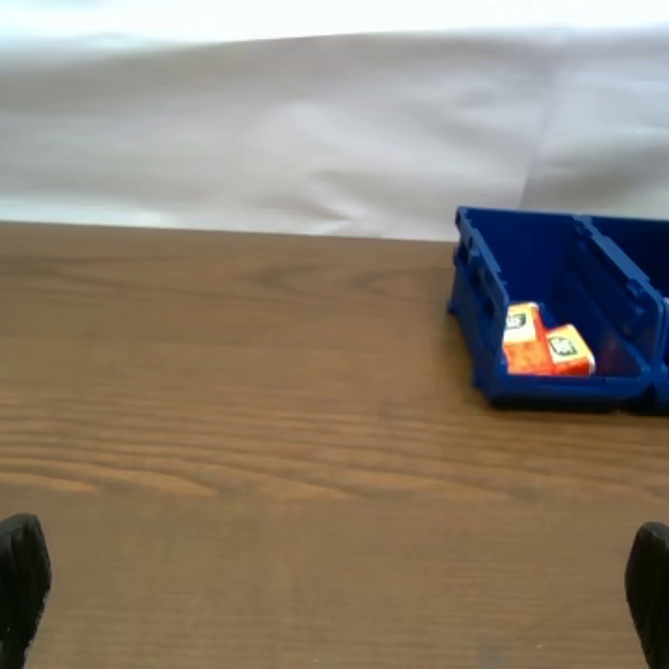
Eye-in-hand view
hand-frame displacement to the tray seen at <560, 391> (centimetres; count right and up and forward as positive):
+13.1, -12.5, +26.0
